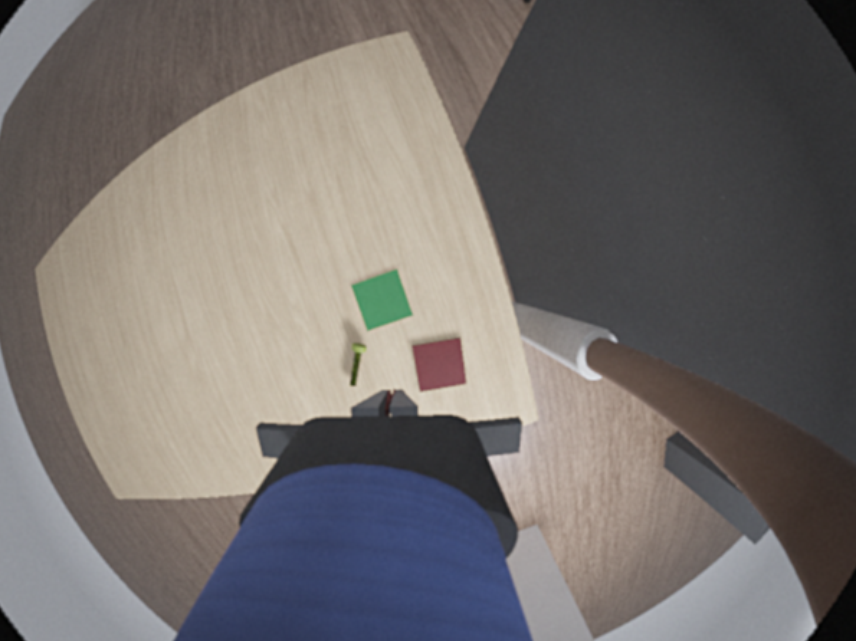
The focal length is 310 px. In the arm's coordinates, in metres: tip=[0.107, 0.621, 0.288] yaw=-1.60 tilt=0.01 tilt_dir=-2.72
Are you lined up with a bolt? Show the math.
Bolt: at (356, 361)
Spot straight below the gripper: (401, 315)
Offset right in the picture ≈ -0.072 m
Offset up in the picture ≈ -0.064 m
Picture right, in the arm's axes = (cos(yaw), sin(yaw)) = (cos(-1.60), sin(-1.60)) = (-0.029, -1.000)
Picture up, in the arm's axes = (-sin(yaw), cos(yaw)) = (1.000, -0.029)
Move = offset right × picture right + offset up × picture up = -0.072 × (-0.029, -1.000) + (-0.064) × (1.000, -0.029) = (-0.062, 0.074) m
New position = tip + move = (0.107, 0.621) + (-0.062, 0.074) = (0.045, 0.695) m
Length of the move = √((-0.062)² + 0.074²) = 0.097 m
Lined up (within 0.02 m)? 0.097 ≥ 0.02, so no
